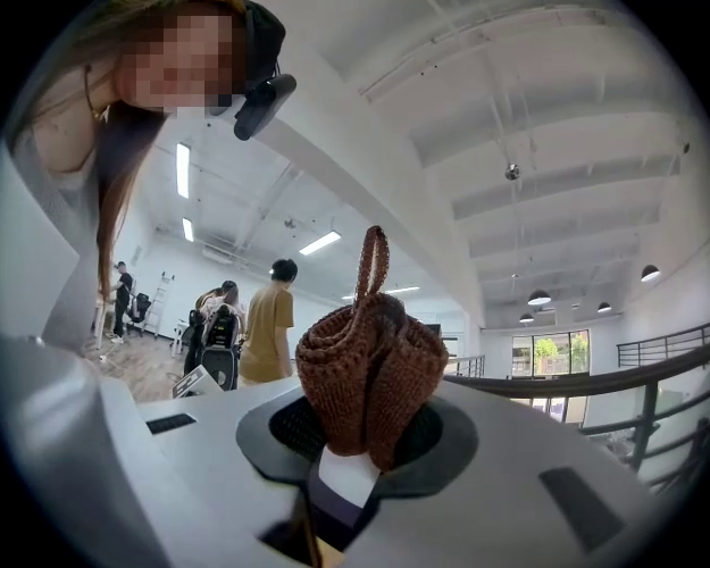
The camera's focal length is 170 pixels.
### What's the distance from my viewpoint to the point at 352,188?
It's roughly 117 centimeters from the lens.

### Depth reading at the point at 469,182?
I'd say 226 centimeters.

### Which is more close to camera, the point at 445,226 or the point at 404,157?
It's the point at 404,157.

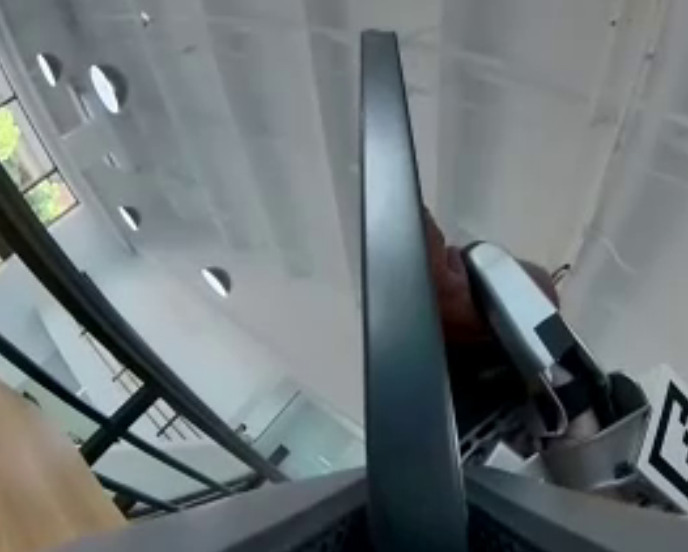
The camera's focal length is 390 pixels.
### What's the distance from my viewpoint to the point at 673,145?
It's roughly 181 centimeters from the lens.

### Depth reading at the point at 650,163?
I'd say 199 centimeters.

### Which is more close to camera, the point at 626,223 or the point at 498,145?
It's the point at 626,223.

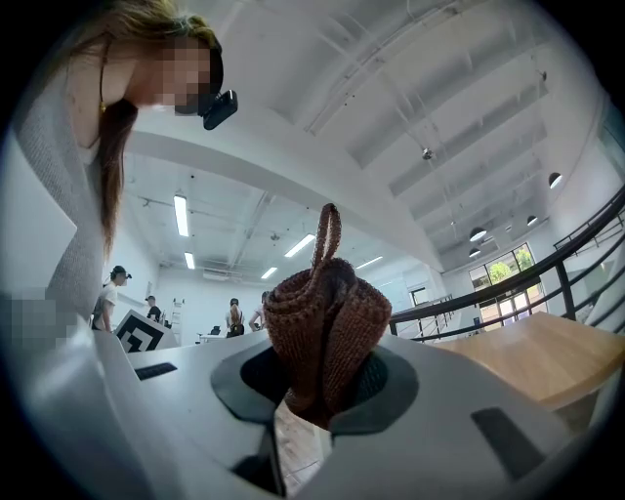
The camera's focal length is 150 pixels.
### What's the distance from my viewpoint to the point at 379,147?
It's roughly 219 centimeters from the lens.

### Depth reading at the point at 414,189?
I'd say 321 centimeters.

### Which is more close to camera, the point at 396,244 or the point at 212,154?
It's the point at 212,154.

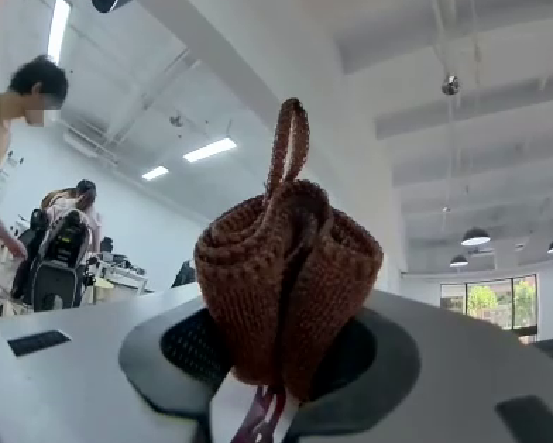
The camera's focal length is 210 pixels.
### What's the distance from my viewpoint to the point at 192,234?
It's roughly 678 centimeters from the lens.

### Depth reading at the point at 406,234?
I'd say 596 centimeters.

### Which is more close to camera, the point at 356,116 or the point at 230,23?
It's the point at 230,23.

